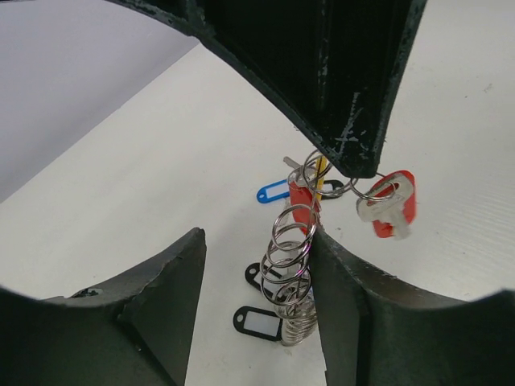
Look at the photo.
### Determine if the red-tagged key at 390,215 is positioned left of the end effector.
No.

